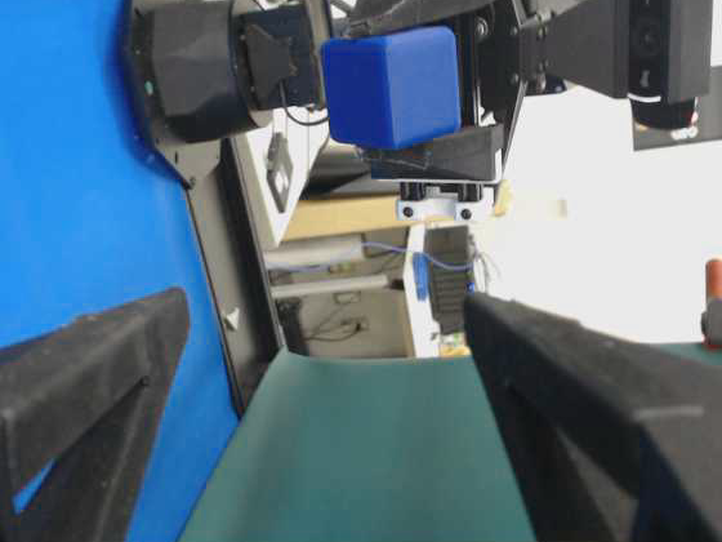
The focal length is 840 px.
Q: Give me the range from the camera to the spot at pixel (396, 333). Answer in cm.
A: 324.9 centimetres
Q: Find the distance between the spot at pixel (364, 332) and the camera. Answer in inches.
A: 128.7 inches
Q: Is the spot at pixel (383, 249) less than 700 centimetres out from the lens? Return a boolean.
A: True
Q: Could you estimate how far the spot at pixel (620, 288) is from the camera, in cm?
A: 331.9 centimetres
